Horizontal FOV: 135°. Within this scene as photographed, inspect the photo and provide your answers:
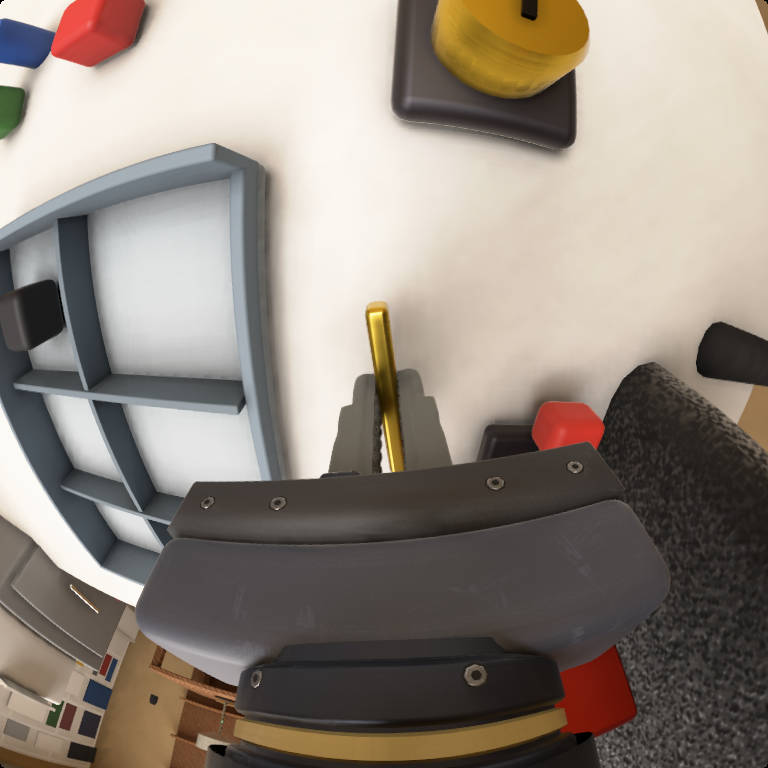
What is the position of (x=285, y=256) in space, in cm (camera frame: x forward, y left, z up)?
(16.5, 5.4, 7.0)

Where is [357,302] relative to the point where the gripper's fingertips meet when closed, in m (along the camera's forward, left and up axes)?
(0.014, 0.017, 0.048)

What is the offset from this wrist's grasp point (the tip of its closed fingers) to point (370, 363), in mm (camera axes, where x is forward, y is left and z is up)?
(31, 11, 15)

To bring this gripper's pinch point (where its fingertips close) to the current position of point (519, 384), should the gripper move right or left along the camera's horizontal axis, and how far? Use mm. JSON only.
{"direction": "right", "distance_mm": 86}

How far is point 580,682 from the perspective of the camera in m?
0.088

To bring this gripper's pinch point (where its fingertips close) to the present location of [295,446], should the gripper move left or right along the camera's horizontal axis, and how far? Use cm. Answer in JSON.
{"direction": "left", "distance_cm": 6.6}

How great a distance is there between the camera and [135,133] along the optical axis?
0.119m

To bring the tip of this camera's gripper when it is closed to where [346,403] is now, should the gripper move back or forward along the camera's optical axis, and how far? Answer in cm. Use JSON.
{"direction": "forward", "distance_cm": 4.4}

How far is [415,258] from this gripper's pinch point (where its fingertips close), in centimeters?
7.2

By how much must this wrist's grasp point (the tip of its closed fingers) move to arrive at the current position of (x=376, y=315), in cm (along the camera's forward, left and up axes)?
(-3.3, 0.6, 3.0)

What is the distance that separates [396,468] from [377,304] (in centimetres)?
8.5

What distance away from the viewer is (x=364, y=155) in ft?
0.460

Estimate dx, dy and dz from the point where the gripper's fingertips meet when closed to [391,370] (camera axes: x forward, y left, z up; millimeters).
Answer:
(-22, -1, 8)

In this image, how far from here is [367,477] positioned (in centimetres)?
7.6

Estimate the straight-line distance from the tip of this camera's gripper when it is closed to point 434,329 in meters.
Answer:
0.048

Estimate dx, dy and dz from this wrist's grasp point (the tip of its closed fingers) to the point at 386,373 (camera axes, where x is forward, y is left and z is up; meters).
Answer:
(-0.021, 0.001, 0.007)

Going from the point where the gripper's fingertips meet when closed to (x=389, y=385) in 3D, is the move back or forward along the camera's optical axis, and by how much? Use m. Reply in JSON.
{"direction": "back", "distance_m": 0.019}

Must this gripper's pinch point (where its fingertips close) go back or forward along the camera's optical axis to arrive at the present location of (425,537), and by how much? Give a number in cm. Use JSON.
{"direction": "back", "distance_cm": 10.3}
